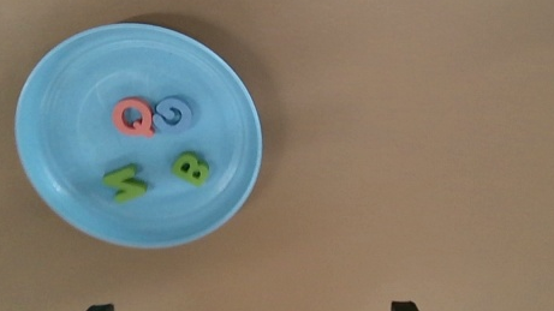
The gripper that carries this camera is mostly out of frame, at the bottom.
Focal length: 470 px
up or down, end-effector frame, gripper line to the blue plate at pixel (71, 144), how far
Up 30 millimetres.

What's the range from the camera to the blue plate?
396 millimetres.

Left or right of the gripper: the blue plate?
Left.

